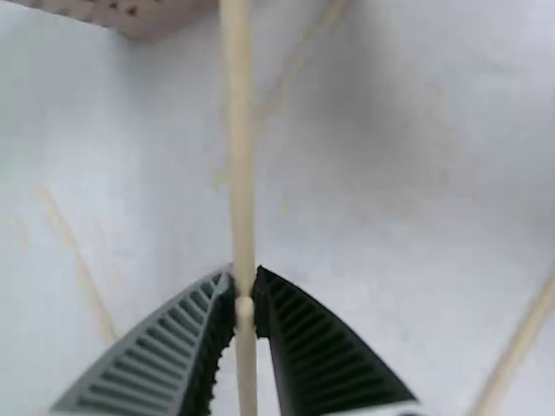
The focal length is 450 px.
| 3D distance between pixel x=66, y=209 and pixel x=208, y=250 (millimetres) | 99 |
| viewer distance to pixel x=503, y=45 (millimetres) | 200 |
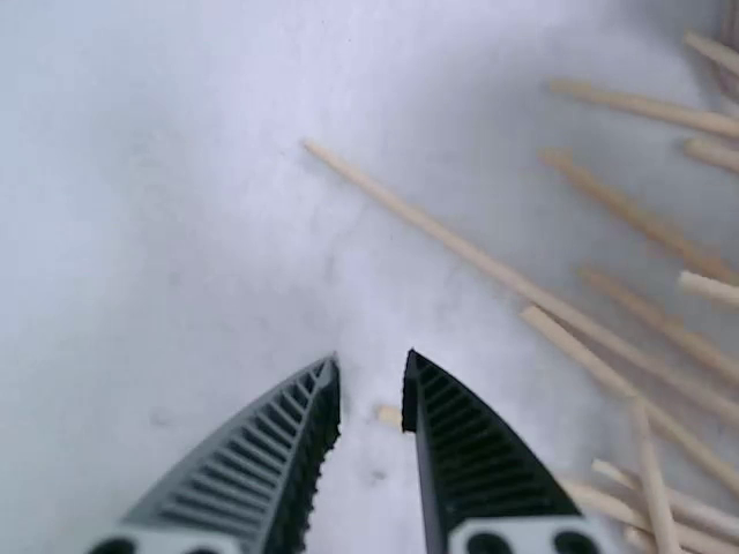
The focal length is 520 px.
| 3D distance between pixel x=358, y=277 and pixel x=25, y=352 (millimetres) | 118 |
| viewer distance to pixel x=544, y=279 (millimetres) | 158 |
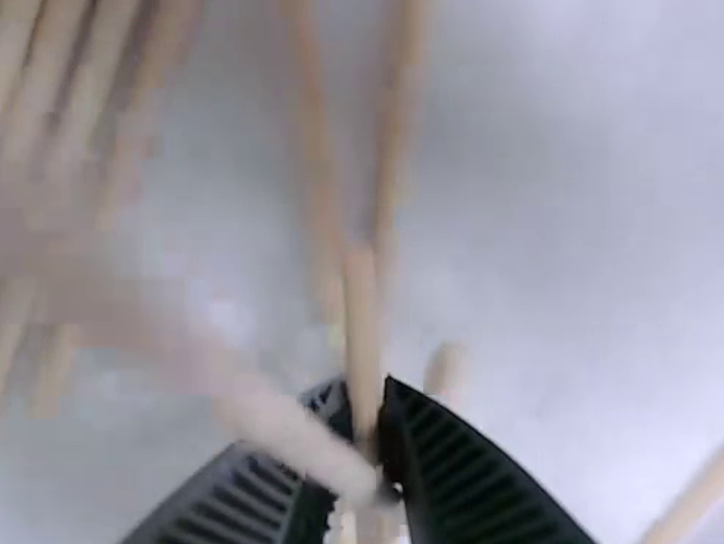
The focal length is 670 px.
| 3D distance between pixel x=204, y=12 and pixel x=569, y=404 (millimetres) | 123 |
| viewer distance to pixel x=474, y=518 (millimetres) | 96 |
